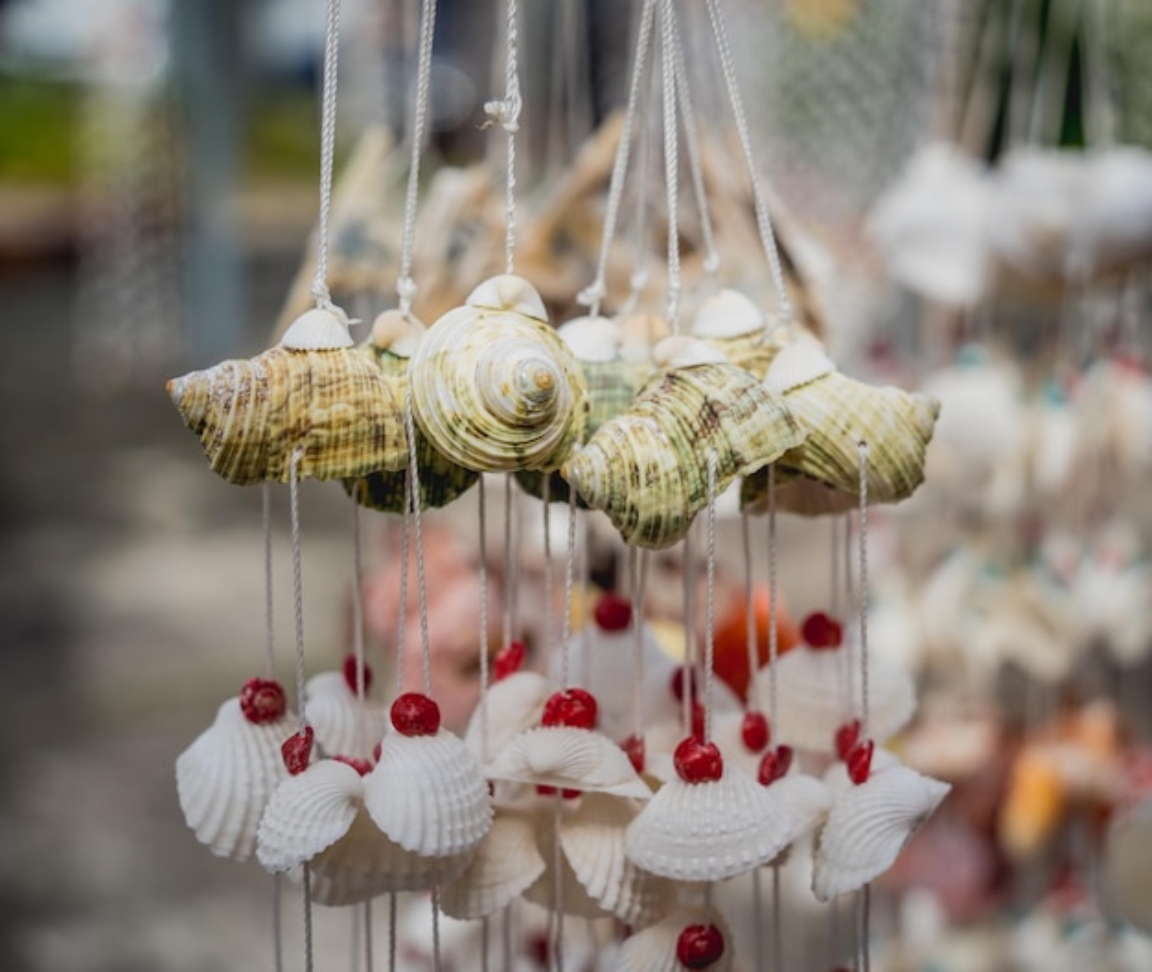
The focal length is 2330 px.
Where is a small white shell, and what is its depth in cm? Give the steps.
Pixel: (709, 829)
Edge pixels: (624, 844), (786, 814)
Size in pixels = √((786 - 624)² + (844 - 814)²) = 165 px
True size ≈ 3.9 cm
Depth = focal length · true size / size in pixels = 2330 · 3.9 / 165 = 55.1 cm
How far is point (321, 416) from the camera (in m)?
0.55
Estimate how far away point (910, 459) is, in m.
0.58
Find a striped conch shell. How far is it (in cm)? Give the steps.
Pixel: (297, 407)
Edge pixels: (181, 411), (402, 404)
Size in pixels = √((402 - 181)² + (411 - 404)²) = 221 px
True size ≈ 5.2 cm
Depth = focal length · true size / size in pixels = 2330 · 5.2 / 221 = 54.8 cm
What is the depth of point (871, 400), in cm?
58.4
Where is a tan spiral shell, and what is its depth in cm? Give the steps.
Pixel: (679, 448)
Edge pixels: (589, 505), (770, 393)
Size in pixels = √((770 - 589)² + (505 - 393)²) = 213 px
True size ≈ 5.0 cm
Depth = focal length · true size / size in pixels = 2330 · 5.0 / 213 = 54.7 cm
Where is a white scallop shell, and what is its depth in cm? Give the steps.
Pixel: (567, 763)
Edge pixels: (499, 752), (646, 785)
Size in pixels = √((646 - 499)² + (785 - 752)²) = 151 px
True size ≈ 3.7 cm
Depth = focal length · true size / size in pixels = 2330 · 3.7 / 151 = 57.1 cm
